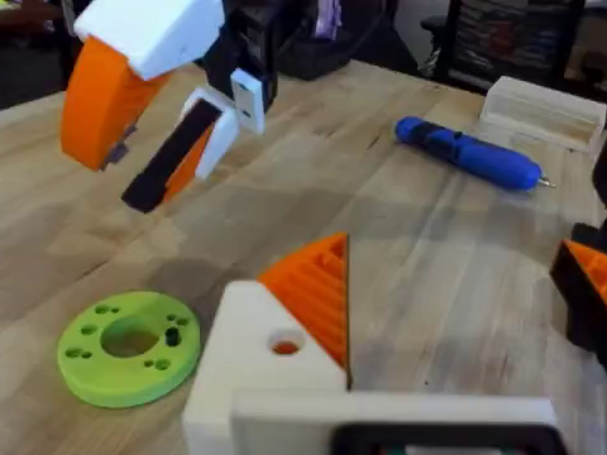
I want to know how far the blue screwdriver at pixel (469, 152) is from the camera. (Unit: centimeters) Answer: 59.1 centimeters
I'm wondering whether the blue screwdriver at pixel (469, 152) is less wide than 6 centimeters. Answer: Yes
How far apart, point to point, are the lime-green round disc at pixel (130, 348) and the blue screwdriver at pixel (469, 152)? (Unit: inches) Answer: 17.8 inches
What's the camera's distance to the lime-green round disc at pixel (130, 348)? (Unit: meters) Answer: 0.318 meters
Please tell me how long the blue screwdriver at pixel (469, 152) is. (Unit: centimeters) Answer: 22.3 centimeters
